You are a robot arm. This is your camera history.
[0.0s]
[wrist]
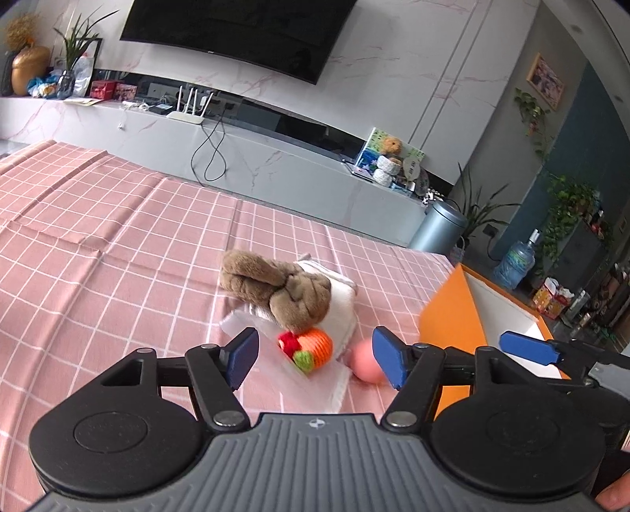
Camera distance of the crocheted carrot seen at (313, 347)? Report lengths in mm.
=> about 274 mm
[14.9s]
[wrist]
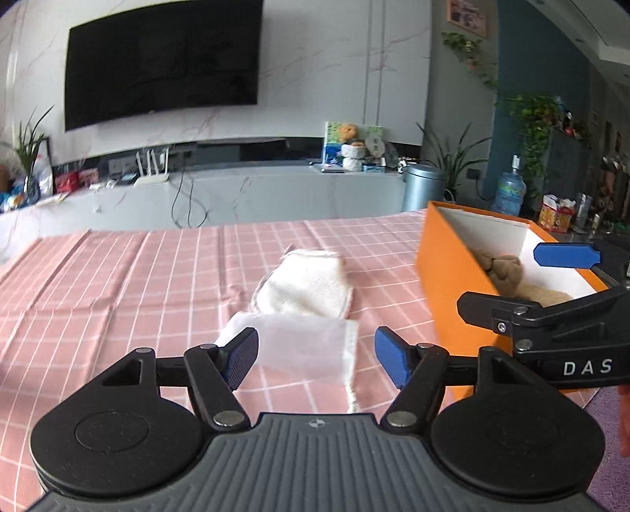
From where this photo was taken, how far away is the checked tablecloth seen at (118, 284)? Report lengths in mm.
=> about 385 mm
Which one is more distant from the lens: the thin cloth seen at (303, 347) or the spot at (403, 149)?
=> the spot at (403, 149)
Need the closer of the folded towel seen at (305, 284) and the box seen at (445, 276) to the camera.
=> the box
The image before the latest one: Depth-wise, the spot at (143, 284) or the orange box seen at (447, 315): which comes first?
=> the spot at (143, 284)
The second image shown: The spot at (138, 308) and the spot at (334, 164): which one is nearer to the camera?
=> the spot at (138, 308)
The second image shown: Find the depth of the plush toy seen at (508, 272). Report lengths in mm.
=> about 313 mm
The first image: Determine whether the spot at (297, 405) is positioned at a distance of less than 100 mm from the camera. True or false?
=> false
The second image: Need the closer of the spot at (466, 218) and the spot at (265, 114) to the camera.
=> the spot at (466, 218)
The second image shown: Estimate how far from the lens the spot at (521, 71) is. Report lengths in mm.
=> about 1735 mm
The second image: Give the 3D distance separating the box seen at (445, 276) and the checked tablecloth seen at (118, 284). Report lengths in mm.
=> about 471 mm
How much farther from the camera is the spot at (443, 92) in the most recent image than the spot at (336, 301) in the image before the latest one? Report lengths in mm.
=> 1376 mm
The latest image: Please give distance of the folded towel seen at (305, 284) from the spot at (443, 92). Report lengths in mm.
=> about 2104 mm
